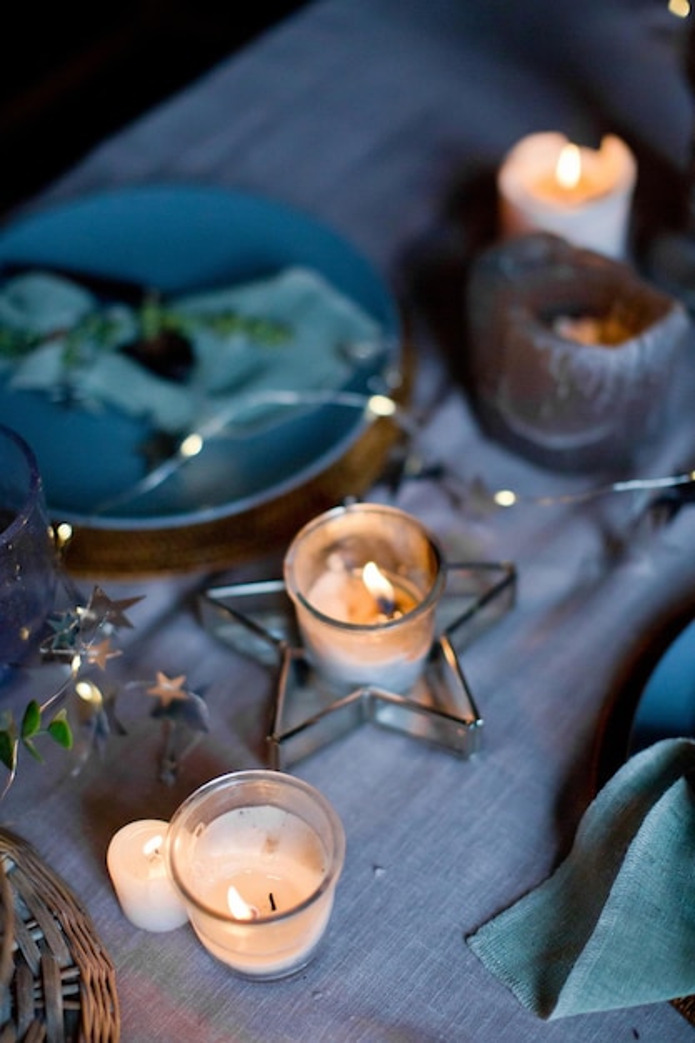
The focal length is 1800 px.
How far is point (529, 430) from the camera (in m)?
0.835
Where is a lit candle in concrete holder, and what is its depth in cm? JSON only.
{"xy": [570, 354], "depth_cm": 78.8}
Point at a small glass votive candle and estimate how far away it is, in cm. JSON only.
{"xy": [257, 868], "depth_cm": 67.4}
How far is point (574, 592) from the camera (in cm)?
79.4
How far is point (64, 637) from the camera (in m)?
0.704
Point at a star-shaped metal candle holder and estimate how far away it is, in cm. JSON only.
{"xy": [377, 705], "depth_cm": 74.1}
